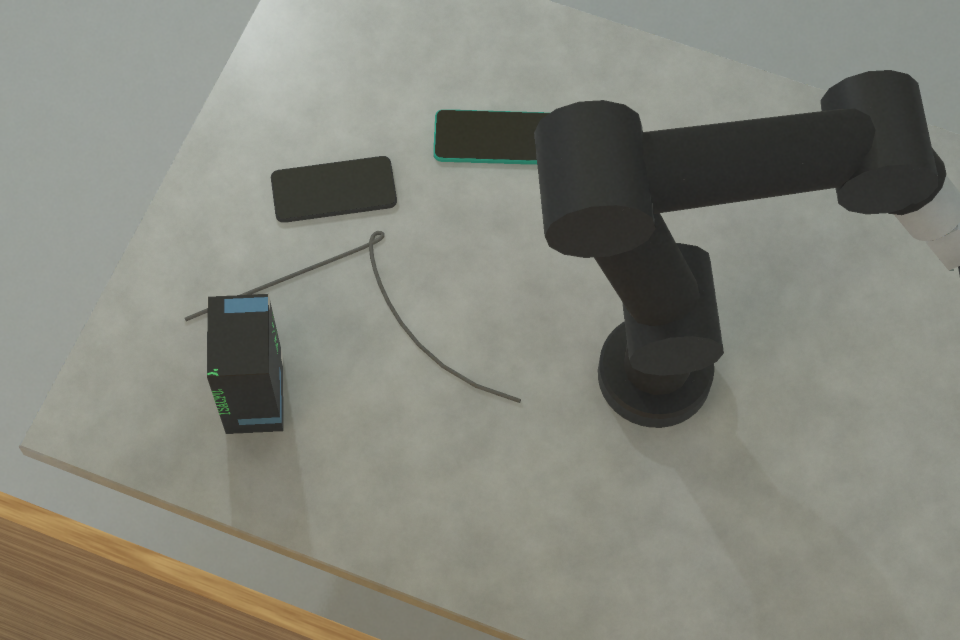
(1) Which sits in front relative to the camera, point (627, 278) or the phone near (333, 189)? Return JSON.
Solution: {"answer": "point (627, 278)"}
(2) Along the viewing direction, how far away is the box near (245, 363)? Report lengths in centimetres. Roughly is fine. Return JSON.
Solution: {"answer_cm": 183}
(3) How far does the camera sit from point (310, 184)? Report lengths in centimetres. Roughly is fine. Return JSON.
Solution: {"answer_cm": 210}
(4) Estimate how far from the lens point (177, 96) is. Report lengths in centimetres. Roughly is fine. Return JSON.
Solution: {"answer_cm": 297}
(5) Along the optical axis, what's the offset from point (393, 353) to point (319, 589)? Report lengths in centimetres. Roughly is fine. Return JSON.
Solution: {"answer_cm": 59}
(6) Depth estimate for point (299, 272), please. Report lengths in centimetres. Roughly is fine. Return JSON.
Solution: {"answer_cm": 206}
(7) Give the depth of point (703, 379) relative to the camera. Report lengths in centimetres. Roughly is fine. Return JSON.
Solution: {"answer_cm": 197}
